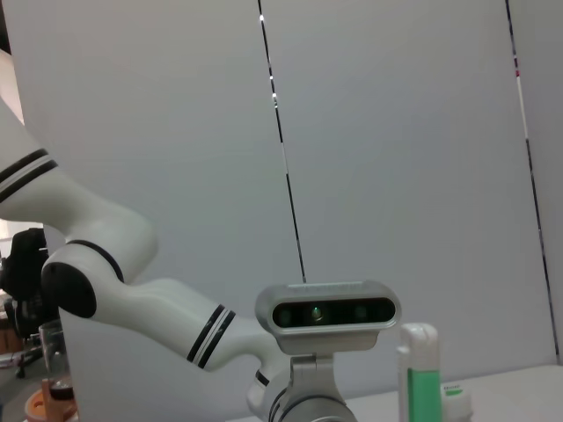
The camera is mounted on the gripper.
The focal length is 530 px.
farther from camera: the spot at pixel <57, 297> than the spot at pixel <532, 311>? No
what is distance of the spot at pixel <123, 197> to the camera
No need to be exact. Approximately 0.86 m.
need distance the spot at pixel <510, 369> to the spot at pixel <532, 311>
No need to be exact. About 0.10 m.
